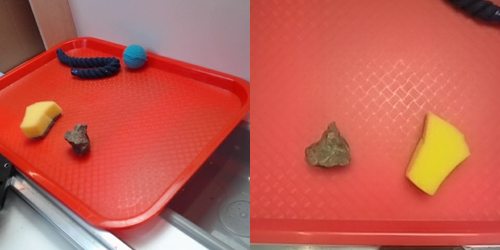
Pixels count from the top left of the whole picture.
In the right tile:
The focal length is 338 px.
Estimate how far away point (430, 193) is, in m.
0.266
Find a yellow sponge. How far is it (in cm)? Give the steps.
Location: (436, 154)
Edges: (415, 185), (454, 126)
Size in pixels = √((454 - 415)² + (185 - 126)²) = 71 px
Physical size ≈ 5.5 cm
Depth = focal length × physical size / size in pixels = 338 × 5.5 / 71 = 26.2 cm
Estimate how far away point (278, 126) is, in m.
0.292
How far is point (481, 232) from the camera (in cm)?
27.2
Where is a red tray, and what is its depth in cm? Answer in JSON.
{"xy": [388, 31], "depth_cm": 29.9}
